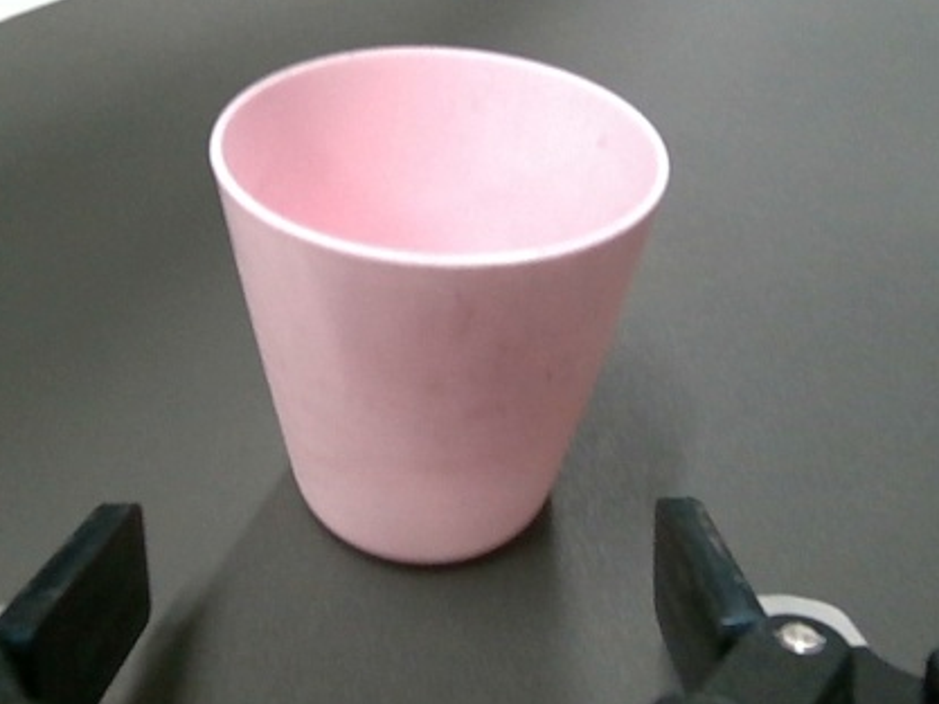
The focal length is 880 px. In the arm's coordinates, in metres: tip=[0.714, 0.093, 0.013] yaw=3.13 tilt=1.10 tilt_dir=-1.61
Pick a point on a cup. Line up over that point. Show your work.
Cup: at (435, 300)
Going straight down, the gripper lands at: (405, 559)
Offset right in the picture ~ 0.005 m
Offset up in the picture ~ -0.009 m (measured in the arm's xy plane; from this camera angle, the point appears above the landing spot)
Picture right, in the arm's axes = (cos(yaw), sin(yaw)) = (cos(3.13), sin(3.13)) = (-1.000, 0.012)
Picture up, in the arm's axes = (-sin(yaw), cos(yaw)) = (-0.012, -1.000)
Move = offset right * picture right + offset up * picture up = 0.005 * (-1.000, 0.012) + (-0.009) * (-0.012, -1.000) = (-0.005, 0.009) m
Target = tip + move = (0.714, 0.093) + (-0.005, 0.009) = (0.709, 0.102) m
Distance to move = sqrt((-0.005)**2 + 0.009**2) = 0.010 m
Lined up to begin with (within 0.02 m)? 0.010 < 0.02, so yes
